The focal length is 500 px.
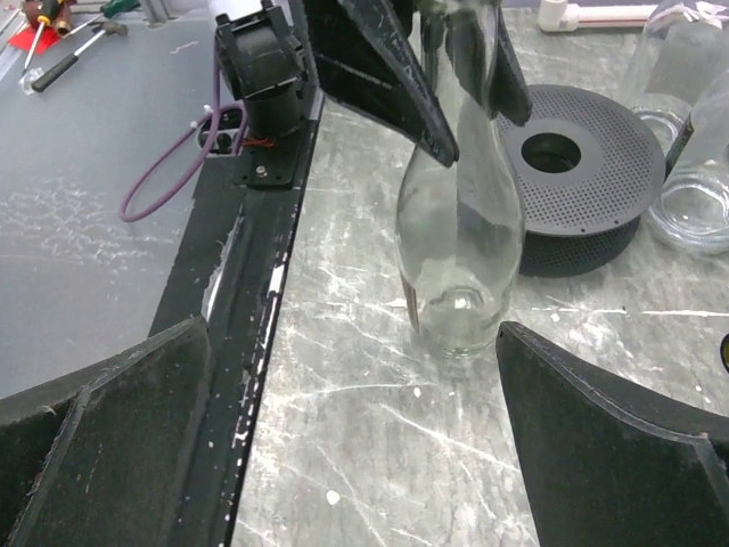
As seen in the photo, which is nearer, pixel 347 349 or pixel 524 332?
pixel 524 332

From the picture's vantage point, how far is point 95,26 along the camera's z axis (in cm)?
78.1

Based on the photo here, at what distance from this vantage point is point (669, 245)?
0.472m

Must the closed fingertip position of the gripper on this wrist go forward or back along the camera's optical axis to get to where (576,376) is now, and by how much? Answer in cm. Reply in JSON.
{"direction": "back", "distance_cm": 5.2}

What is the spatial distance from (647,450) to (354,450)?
1.155 ft

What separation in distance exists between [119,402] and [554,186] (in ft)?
1.373

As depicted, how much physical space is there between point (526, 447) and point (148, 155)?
60.9 cm

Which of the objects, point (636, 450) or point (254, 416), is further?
point (254, 416)

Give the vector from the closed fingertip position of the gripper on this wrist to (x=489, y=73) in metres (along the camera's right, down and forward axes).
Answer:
(0.057, -0.102, 0.056)

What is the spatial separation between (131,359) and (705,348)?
460 mm

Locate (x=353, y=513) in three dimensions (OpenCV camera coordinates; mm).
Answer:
(-8, 180, 371)

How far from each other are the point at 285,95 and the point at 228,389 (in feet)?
1.072

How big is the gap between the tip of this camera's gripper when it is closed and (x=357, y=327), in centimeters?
30.9

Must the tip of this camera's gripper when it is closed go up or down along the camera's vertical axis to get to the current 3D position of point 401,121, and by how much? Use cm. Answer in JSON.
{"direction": "up", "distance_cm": 8.6}

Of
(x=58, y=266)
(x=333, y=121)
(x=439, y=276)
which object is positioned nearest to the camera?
(x=439, y=276)

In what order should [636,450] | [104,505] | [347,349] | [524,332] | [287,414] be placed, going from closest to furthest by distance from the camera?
[636,450], [104,505], [524,332], [287,414], [347,349]

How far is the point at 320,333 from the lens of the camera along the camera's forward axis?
45.8cm

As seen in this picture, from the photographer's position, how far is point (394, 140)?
58.7cm

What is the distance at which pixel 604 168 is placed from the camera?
447 millimetres

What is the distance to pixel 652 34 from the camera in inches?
18.11

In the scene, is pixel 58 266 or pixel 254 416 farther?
pixel 58 266

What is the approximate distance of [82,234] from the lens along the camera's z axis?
551mm

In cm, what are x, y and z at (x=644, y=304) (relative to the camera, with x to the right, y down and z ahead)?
(25.2, 2.8, 44.0)

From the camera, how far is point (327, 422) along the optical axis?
16.19 inches

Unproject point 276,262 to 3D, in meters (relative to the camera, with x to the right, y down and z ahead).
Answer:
(-0.090, -0.011, 0.505)

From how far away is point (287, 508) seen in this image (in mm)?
378

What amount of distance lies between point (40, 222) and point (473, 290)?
0.520m
